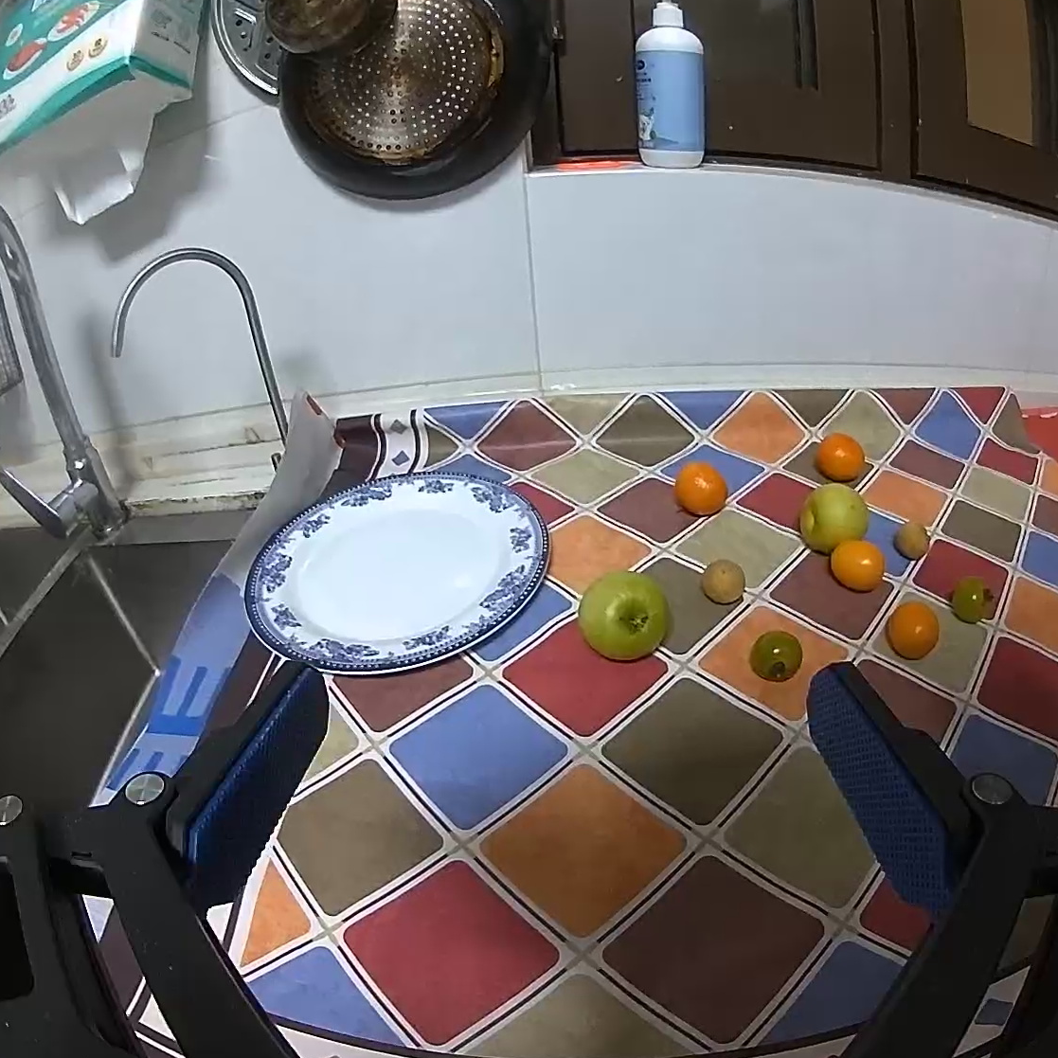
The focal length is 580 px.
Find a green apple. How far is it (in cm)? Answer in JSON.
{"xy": [624, 616], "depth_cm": 30.4}
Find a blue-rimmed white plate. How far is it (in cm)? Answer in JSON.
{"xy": [400, 571], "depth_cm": 39.8}
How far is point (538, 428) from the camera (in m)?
0.535
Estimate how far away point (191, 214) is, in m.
0.429
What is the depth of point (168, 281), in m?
0.464
